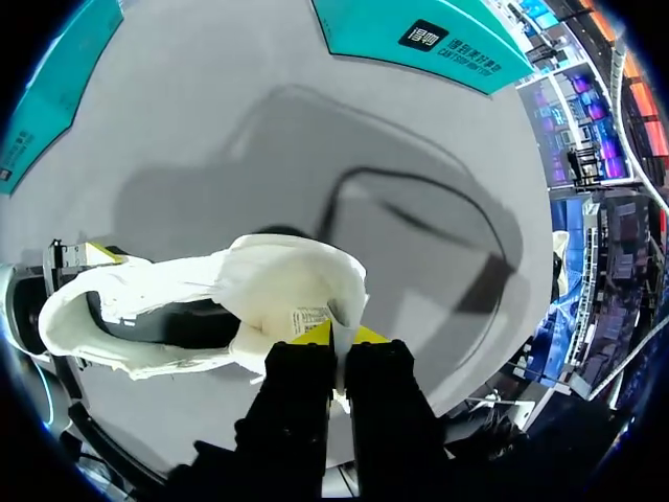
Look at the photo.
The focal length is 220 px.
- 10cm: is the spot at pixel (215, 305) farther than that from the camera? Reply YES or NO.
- YES
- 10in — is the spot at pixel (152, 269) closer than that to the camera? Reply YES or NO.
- YES
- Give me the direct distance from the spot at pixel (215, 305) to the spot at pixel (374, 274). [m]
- Somewhere around 0.17m.
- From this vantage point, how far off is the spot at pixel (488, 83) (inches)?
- The spot at pixel (488, 83) sits about 11in away.
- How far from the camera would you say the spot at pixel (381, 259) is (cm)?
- The depth is 24cm.
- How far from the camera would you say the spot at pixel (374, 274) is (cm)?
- About 23cm.
